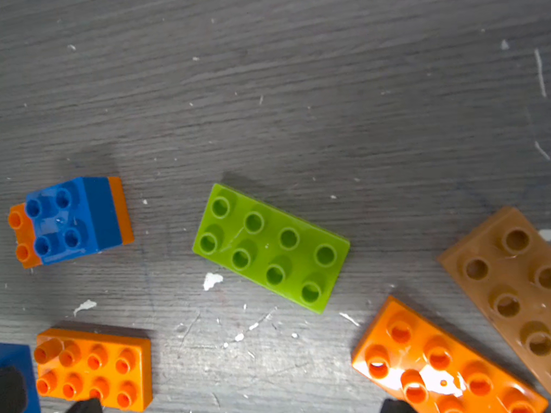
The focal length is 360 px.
Which side of the slanted orange brick at (459, 391) is the inner side, facing the green brick at (279, 251), in the image, right or left? Left.
With image x growing to the right, if the target is the green brick at (279, 251) and the gripper is at the slanted orange brick at (459, 391), is the error (target x minus gripper x) negative or positive? Negative.
If you index the photo as a matrix with rows counted from the top, does the slanted orange brick at (459, 391) sit in an earlier row than the green brick at (279, 251)? No.
